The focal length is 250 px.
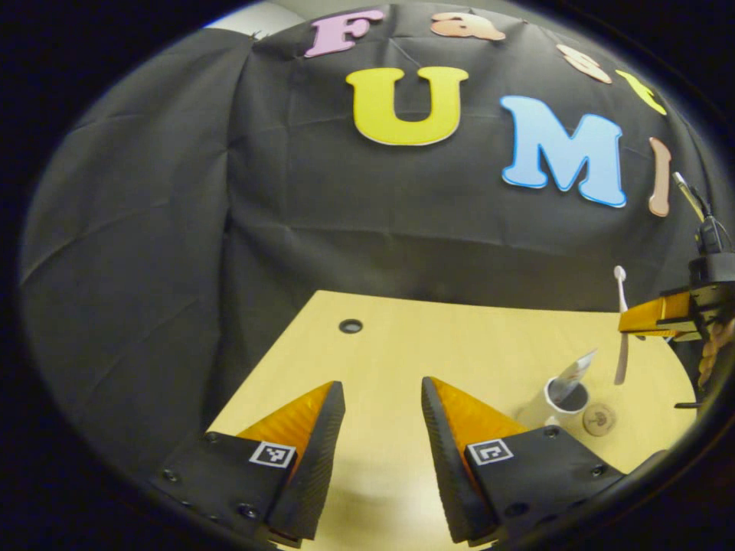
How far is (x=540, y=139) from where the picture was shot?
1.457ft

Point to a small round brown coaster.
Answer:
(598,419)

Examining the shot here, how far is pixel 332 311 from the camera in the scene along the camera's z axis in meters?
0.659

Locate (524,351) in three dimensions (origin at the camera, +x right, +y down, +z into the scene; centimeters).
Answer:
(35.8, 19.8, 45.1)

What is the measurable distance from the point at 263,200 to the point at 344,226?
0.314 metres

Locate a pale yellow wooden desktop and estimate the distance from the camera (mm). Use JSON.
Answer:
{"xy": [429, 352], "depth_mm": 485}

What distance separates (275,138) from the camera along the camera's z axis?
663 millimetres

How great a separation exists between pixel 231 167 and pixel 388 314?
31.28 inches

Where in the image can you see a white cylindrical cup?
(560, 398)

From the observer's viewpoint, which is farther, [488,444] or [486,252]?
[486,252]

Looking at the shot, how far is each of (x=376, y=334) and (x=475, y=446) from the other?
0.500m

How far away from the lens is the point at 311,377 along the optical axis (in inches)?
16.48

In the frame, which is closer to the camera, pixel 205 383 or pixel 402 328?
pixel 402 328

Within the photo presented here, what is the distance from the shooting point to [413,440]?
279 millimetres

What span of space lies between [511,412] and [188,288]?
0.931 meters

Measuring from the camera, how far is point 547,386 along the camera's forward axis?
25.3 cm

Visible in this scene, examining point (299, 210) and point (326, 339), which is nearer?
point (326, 339)

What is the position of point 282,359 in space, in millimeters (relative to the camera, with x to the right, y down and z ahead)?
(-179, 197, 463)

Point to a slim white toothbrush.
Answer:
(622, 360)

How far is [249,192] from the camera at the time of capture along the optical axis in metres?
0.751

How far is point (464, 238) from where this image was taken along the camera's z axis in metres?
0.646
